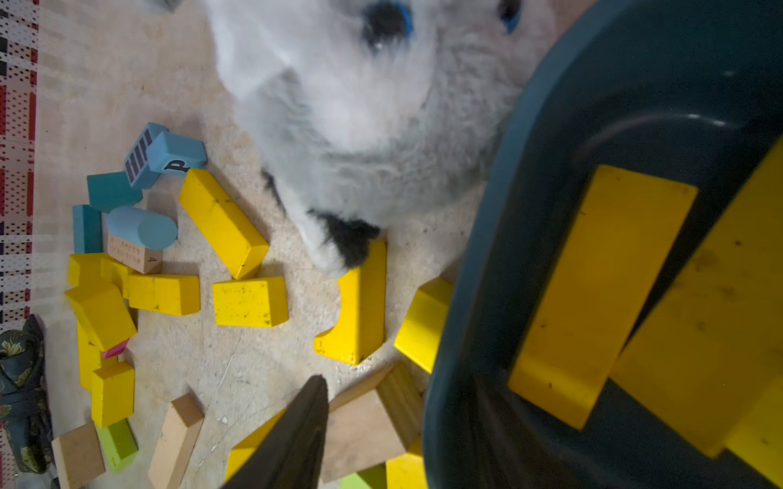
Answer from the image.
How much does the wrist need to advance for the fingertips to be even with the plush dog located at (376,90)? 0.5in forward.
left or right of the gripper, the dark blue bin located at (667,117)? That's right.
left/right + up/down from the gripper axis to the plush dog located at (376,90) Move 0.2in left and 3.5in up.
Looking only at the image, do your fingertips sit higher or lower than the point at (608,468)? In the image, the fingertips appear higher than the point at (608,468).
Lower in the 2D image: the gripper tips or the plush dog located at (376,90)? In the 2D image, the gripper tips appear lower than the plush dog located at (376,90).
